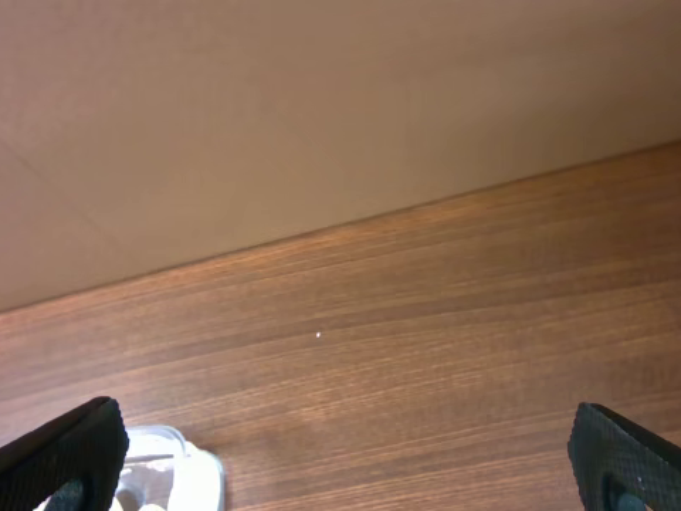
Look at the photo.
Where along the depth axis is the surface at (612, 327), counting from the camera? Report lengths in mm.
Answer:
391 millimetres
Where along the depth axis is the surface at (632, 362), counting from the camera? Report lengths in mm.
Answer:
376 millimetres
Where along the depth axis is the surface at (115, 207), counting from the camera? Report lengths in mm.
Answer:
384 millimetres
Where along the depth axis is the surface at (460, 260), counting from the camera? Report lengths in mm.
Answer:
437 millimetres
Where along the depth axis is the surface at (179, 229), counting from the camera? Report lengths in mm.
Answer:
427 millimetres
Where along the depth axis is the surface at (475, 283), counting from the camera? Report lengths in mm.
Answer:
425 millimetres
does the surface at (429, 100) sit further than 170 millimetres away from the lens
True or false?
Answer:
true
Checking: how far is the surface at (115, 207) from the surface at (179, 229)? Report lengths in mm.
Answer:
60 millimetres
